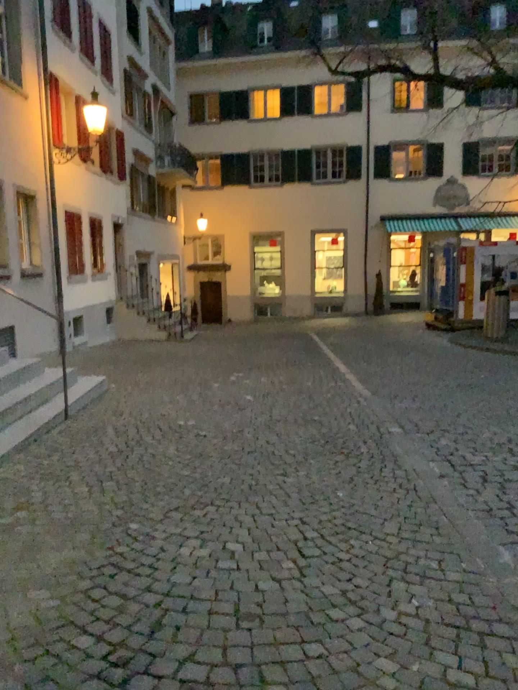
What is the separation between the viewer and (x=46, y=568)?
9.13ft

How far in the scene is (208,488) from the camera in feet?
13.1

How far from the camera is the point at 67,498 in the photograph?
12.1 ft

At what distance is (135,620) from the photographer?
2.38m

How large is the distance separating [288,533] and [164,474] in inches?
50.6

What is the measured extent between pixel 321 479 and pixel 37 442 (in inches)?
94.8

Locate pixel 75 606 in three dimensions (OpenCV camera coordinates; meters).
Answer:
(-0.78, 1.15, 2.46)

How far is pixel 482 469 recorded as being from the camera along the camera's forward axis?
442 centimetres

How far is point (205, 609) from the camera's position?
248cm

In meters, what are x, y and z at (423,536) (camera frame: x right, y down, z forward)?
(0.96, 1.16, 3.34)

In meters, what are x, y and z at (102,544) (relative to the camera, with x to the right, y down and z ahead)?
(-0.83, 1.10, 3.06)

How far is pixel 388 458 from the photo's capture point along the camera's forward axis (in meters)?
4.72

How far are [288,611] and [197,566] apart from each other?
0.57m

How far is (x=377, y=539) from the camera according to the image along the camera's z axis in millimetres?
3279

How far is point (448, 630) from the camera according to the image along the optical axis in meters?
2.44
